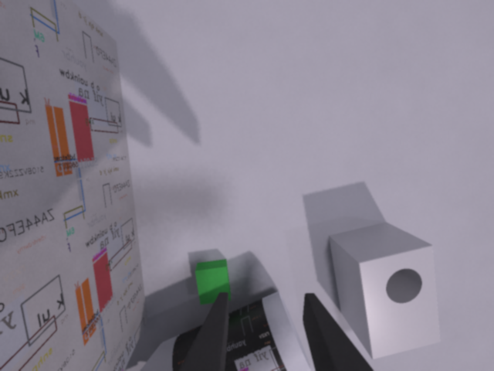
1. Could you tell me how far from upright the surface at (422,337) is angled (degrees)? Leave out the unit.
90
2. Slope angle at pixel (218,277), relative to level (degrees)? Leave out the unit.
0
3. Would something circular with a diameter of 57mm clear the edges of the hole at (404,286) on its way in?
no
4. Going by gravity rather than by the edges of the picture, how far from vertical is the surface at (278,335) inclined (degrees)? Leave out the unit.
50
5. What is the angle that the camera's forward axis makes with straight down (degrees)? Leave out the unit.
10
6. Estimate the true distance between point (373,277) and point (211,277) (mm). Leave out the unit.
122
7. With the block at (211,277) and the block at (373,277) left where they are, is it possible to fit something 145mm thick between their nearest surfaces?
no
